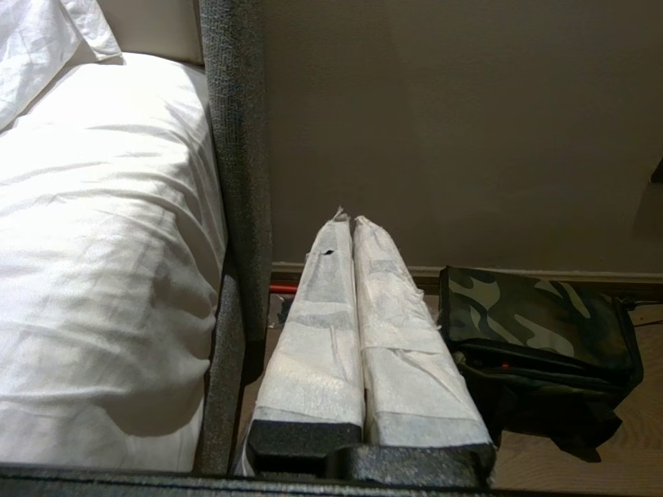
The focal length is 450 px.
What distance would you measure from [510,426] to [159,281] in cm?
71.9

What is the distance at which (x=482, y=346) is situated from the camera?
75.2cm

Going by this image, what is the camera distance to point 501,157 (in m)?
0.848

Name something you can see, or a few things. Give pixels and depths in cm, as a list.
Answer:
- bed (39, 276): 26.5 cm
- camouflage bag (539, 324): 78.1 cm

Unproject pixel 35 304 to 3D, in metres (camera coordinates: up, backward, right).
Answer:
(-0.033, -0.249, -0.172)

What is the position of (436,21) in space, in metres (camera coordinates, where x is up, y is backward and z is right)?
(0.346, -0.691, 0.158)

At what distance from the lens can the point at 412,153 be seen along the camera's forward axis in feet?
2.758

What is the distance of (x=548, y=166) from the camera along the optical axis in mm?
862

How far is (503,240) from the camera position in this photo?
98.0 cm

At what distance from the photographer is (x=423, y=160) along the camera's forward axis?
0.850 metres

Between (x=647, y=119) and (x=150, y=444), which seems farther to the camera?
(x=647, y=119)

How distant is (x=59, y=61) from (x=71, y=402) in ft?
1.301

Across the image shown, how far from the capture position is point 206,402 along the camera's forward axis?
491 millimetres

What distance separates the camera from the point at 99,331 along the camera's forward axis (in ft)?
0.868

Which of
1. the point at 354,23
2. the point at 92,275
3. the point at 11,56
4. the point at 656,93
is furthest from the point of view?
the point at 656,93

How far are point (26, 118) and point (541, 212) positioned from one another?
888mm

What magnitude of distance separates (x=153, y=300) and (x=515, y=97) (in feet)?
2.265

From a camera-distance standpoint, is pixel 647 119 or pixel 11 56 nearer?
pixel 11 56
